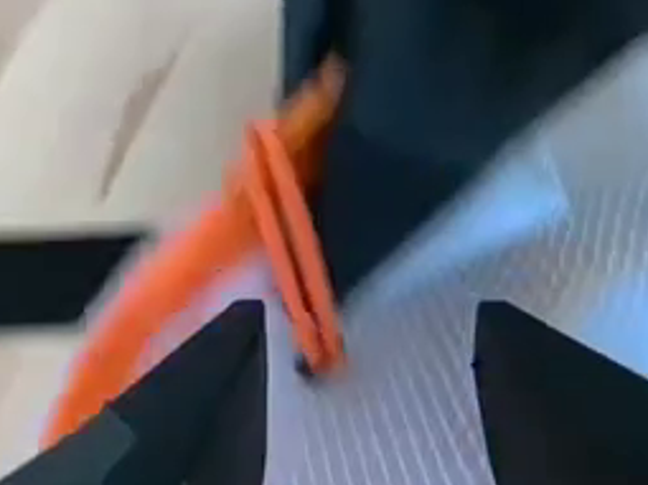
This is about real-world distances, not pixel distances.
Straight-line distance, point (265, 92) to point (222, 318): 0.147 m.
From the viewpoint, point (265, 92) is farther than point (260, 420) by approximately 0.143 m.
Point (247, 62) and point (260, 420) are 0.164 m apart.
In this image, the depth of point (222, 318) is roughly 0.098 m.
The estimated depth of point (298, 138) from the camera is 0.141 m.
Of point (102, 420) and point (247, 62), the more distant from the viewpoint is point (247, 62).
